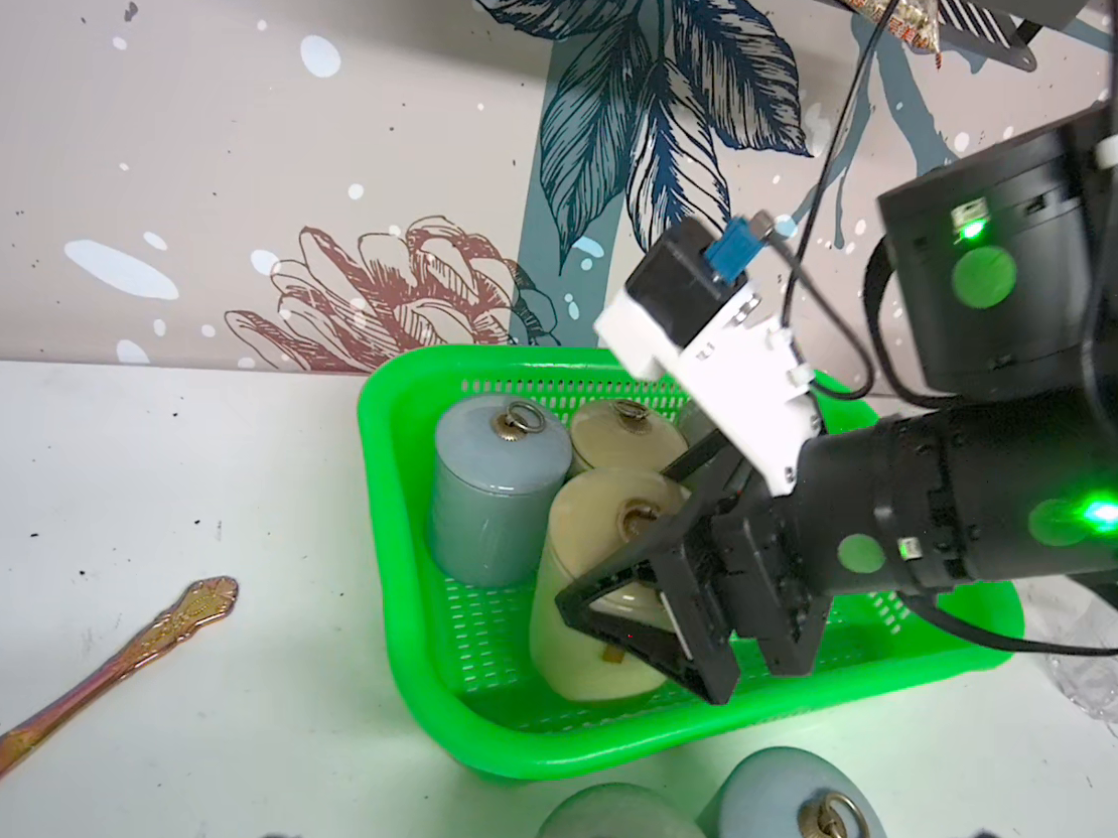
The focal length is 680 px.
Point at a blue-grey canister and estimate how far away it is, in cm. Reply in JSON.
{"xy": [503, 446], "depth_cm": 38.2}
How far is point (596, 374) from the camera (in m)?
0.47
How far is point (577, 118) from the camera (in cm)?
52.3
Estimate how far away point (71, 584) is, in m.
0.36
